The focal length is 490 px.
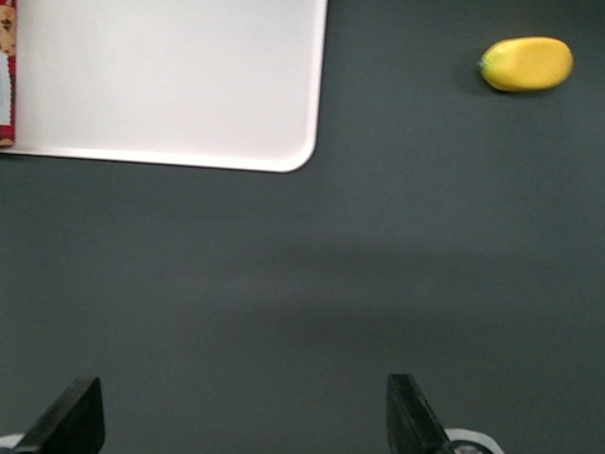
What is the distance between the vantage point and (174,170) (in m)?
0.51

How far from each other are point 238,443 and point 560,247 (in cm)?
43.2

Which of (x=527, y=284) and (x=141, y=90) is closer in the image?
(x=141, y=90)

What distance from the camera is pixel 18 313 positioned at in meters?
0.53

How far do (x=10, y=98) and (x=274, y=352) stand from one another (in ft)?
1.28

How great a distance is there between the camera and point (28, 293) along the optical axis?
1.734ft

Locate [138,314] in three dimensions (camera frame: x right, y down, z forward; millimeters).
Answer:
(-185, 98, 540)

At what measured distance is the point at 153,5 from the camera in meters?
0.48

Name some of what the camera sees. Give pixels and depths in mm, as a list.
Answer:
- white tray [173, 39]: 488 mm

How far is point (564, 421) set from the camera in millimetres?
600

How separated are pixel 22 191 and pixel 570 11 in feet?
1.98

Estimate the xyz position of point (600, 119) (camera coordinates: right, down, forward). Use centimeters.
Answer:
(31.7, -11.5, 53.4)

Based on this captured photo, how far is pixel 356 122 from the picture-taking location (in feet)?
1.70

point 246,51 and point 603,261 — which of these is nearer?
point 246,51

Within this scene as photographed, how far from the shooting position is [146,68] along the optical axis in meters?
0.49

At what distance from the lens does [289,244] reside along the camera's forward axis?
537 mm

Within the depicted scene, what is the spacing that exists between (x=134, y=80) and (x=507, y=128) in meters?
0.40
